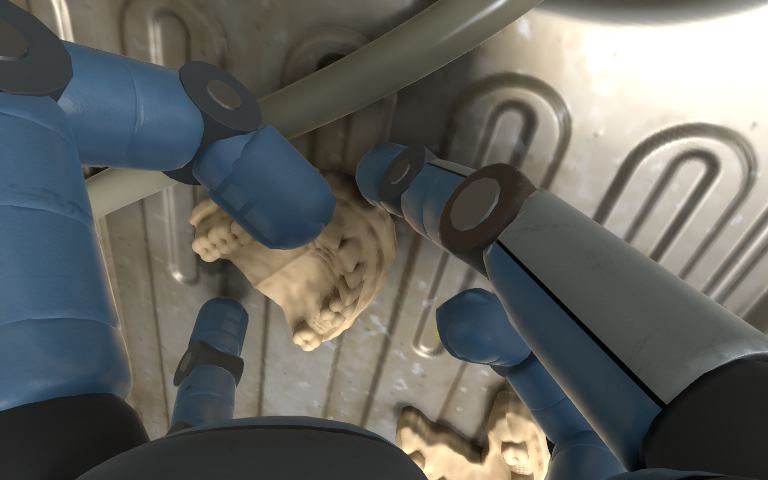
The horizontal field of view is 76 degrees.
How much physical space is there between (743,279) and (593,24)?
10.9 cm

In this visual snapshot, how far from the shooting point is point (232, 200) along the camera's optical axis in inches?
4.25

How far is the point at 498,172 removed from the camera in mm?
101

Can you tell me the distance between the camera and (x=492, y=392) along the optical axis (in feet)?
0.781

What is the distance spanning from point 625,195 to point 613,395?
123 mm

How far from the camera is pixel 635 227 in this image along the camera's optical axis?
0.567ft

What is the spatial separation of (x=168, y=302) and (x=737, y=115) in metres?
0.244

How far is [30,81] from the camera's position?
0.072 m

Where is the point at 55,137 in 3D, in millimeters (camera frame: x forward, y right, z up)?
(70, -47, 15)

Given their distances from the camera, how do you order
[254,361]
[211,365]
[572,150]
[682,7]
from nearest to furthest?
[682,7] < [572,150] < [211,365] < [254,361]

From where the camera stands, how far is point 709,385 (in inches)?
2.10

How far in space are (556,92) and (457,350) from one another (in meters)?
0.085

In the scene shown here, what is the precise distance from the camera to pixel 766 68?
13.9 cm

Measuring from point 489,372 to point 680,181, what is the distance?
0.383 feet

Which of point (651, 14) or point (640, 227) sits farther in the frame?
point (640, 227)

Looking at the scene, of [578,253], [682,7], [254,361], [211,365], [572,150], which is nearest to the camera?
[578,253]

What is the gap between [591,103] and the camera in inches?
6.07

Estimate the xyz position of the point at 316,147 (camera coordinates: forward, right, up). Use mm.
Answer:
(182, -25, 34)

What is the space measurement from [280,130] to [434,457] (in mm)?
177

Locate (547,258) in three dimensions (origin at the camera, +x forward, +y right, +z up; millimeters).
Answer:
(78, 26, -3)

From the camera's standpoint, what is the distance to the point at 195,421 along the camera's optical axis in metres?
0.166

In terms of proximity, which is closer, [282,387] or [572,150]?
[572,150]

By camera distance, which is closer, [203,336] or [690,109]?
[690,109]
